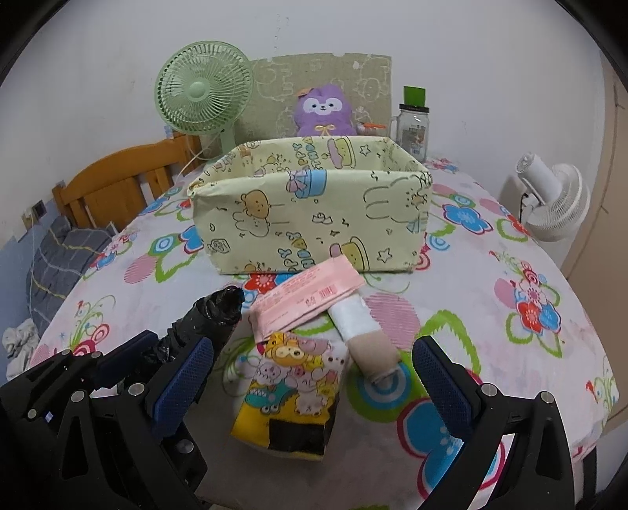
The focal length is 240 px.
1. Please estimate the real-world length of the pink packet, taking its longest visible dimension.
9.2 cm
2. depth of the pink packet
17.9 cm
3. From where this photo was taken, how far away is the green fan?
32.9 cm
